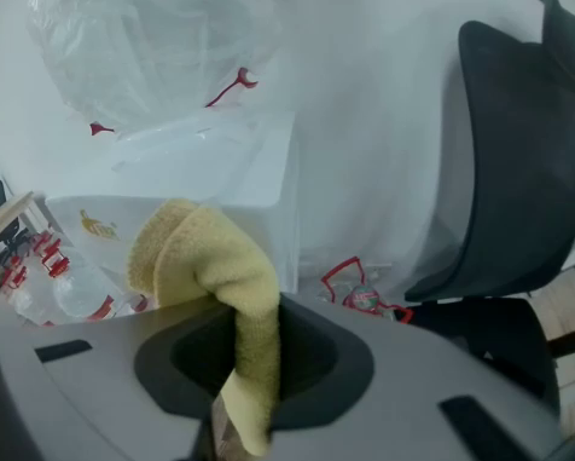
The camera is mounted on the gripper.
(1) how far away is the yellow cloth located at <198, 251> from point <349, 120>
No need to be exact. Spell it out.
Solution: twelve inches
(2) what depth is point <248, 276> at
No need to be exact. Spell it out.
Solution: three inches
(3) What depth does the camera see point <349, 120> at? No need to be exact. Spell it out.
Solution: ten inches
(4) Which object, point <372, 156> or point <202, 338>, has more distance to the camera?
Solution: point <372, 156>
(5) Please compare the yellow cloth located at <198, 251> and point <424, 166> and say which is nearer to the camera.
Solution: the yellow cloth located at <198, 251>
